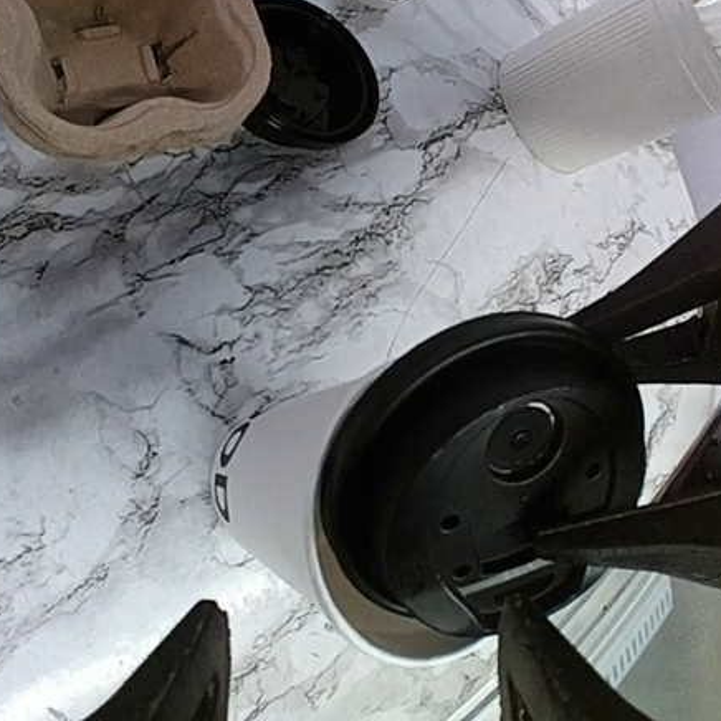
Operator: Would choosing the cup be an error if the request was for whichever of the cup and the black lid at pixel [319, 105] is further left in the image?
Robot: yes
Operator: Reading the photo right to left like a line of Arabic text, do you come to the cup after or before the photo's centre?
Robot: before
